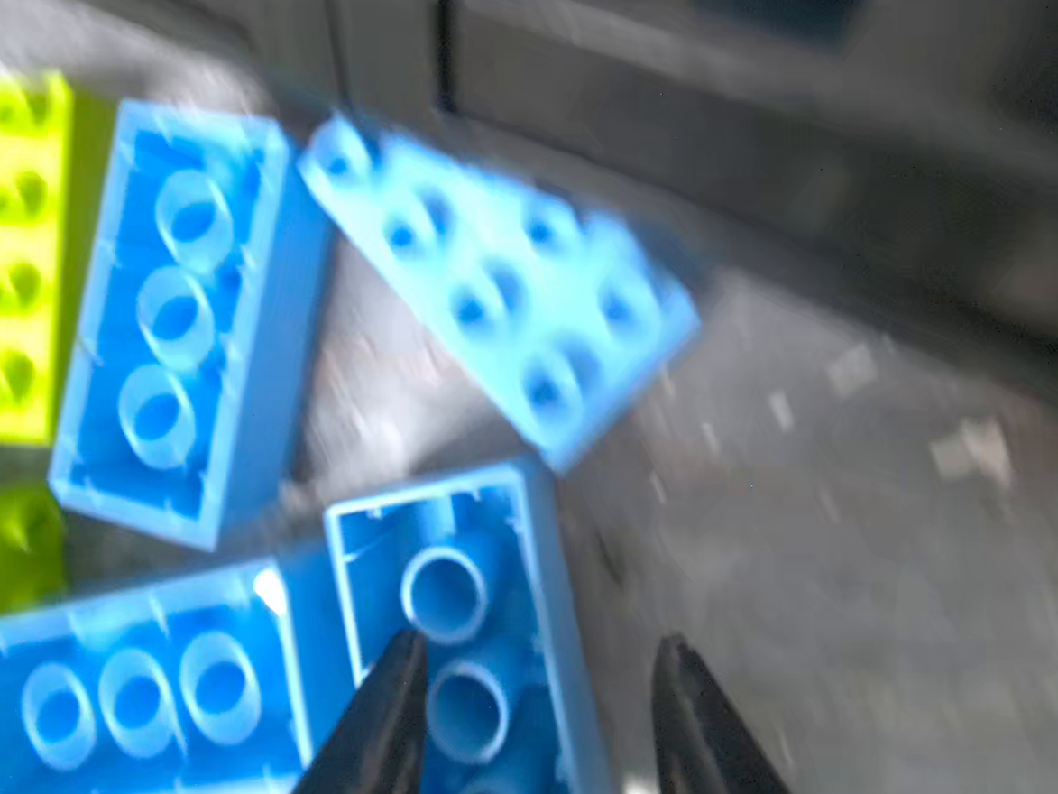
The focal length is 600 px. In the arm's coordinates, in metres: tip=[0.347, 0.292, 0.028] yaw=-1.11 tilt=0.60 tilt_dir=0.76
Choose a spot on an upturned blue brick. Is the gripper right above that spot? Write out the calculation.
Upturned blue brick: at (466, 596)
Spot straight below the gripper: (537, 660)
Gap right in the image ~ -0.010 m
Gap up in the image ~ 0.011 m
Image right, in the arm's axes = (cos(yaw), sin(yaw)) = (cos(-1.11), sin(-1.11)) = (0.445, -0.896)
Image up, in the arm's axes = (-sin(yaw), cos(yaw)) = (0.896, 0.445)
Move = gap right * image right + gap up * image up = -0.010 * (0.445, -0.896) + 0.011 * (0.896, 0.445) = (0.005, 0.014) m
New position = tip + move = (0.347, 0.292) + (0.005, 0.014) = (0.352, 0.306) m
Length of the move = sqrt(0.005**2 + 0.014**2) = 0.015 m
Lined up (within 0.02 m)? 0.015 < 0.02, so yes
